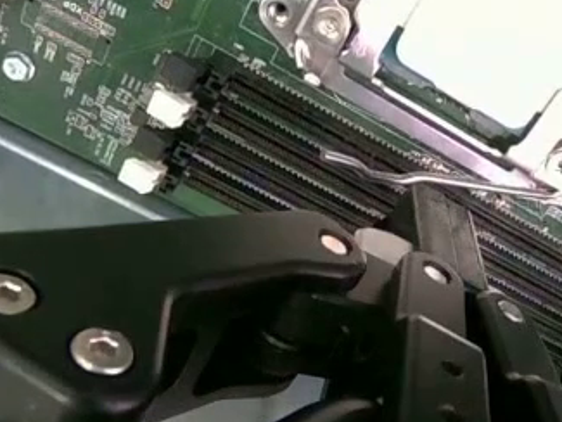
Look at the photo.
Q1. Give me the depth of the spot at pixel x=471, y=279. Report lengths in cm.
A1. 12.7

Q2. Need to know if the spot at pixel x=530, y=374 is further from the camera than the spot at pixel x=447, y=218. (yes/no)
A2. no

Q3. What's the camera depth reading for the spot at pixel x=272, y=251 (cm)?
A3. 10.6

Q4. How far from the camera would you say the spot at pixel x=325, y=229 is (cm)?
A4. 11.9

